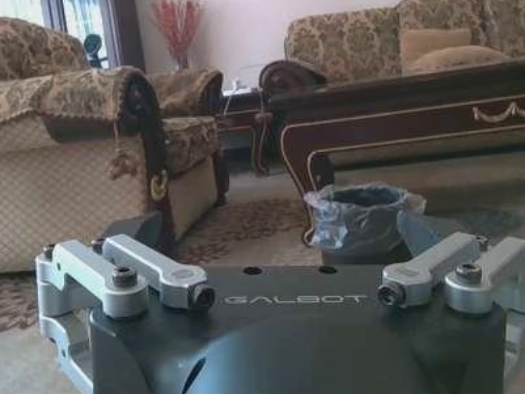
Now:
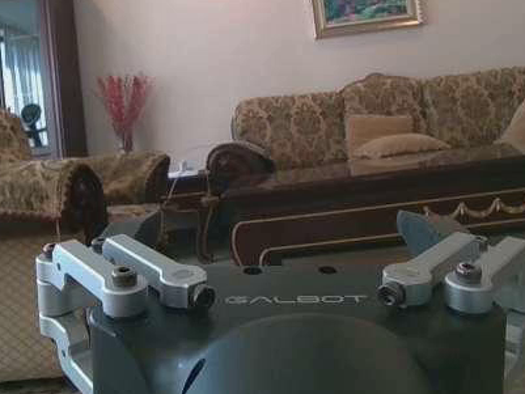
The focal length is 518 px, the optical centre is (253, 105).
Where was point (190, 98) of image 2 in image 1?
[243, 20]
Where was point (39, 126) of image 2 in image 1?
[101, 55]
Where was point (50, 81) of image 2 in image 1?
[107, 8]
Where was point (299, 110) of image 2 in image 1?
[352, 27]
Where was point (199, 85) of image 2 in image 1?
[251, 7]
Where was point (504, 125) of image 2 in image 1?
out of view
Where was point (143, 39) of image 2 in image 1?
out of view
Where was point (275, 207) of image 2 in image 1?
[322, 110]
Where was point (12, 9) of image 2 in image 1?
out of view
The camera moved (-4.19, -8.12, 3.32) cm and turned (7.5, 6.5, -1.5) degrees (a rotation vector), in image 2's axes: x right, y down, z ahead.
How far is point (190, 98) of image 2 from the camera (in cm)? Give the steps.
In image 1: (243, 20)
Lens distortion: small
With the camera's turn undone = (243, 20) rotated by (-7.5, -6.5, 1.5) degrees = (186, 87)
Parallax in y = 87 − 98 = -11 px
Pixels from centre = 87 − 105 = -18 px
Depth = (focal length × move down − pixels from centre × move ahead) / parallax = (518 × (-8.12) − (-18) × 3.32) / (-11) = (-4206.16 − (-59.76)) / (-11) = -4146.4 / (-11) = 376.9 cm
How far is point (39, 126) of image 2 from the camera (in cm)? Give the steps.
In image 1: (101, 55)
Lens distortion: small
With the camera's turn undone = (101, 55) rotated by (-7.5, -6.5, 1.5) degrees = (36, 117)
Parallax in y = 117 − 126 = -9 px, too small to triangulate
Depth ≈ 351.0 cm
